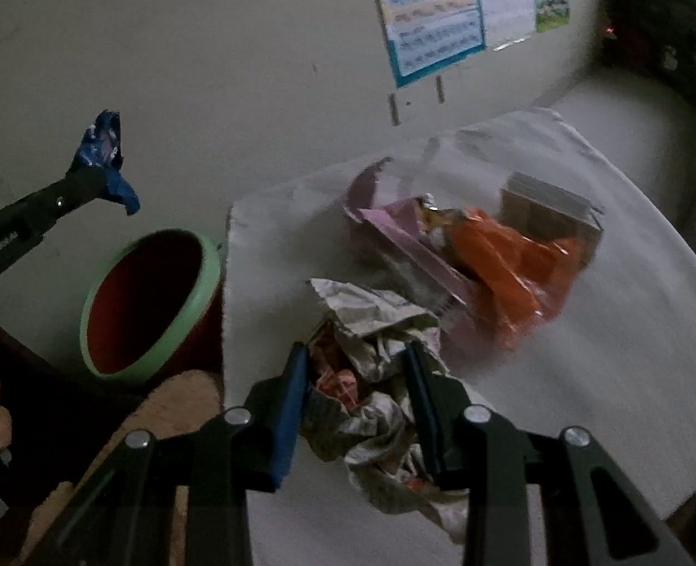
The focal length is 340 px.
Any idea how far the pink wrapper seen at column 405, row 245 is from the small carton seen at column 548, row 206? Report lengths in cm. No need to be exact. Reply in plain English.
The straight-line distance between the pink wrapper seen at column 405, row 245 and the small carton seen at column 548, row 206 is 14 cm.
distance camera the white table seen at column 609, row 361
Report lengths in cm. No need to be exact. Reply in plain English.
The depth of the white table seen at column 609, row 361 is 22 cm.
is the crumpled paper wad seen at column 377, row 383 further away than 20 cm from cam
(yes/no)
no
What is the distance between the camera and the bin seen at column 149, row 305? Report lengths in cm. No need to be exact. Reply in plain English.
The bin seen at column 149, row 305 is at a depth of 49 cm.
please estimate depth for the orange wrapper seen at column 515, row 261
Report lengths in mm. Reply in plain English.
The camera sees the orange wrapper seen at column 515, row 261 at a depth of 244 mm.
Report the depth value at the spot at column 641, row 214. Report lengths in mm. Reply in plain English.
From where the picture was taken, the spot at column 641, row 214 is about 282 mm away.
